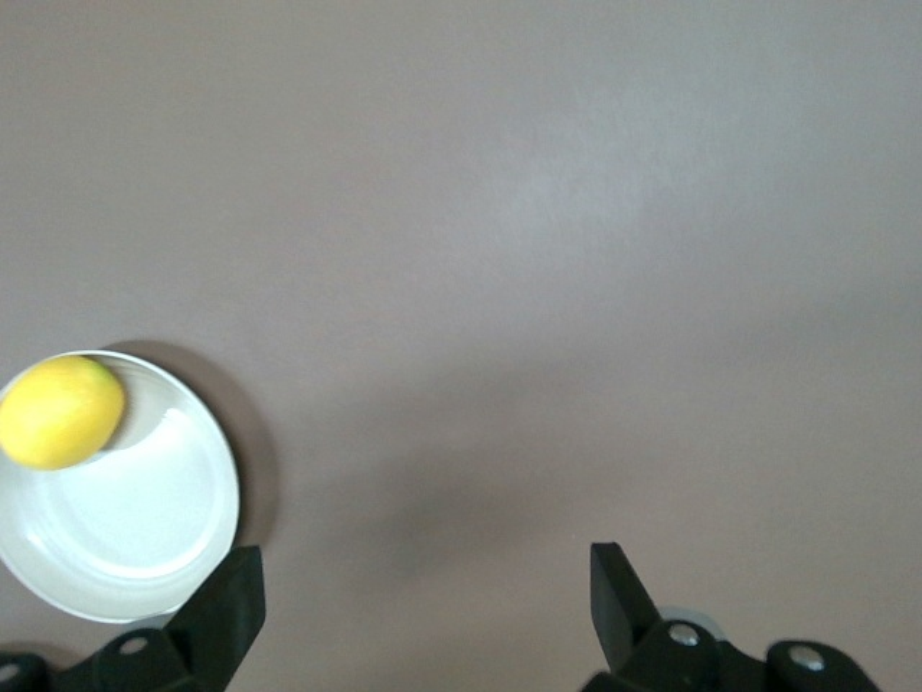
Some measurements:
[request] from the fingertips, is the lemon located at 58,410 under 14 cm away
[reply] No
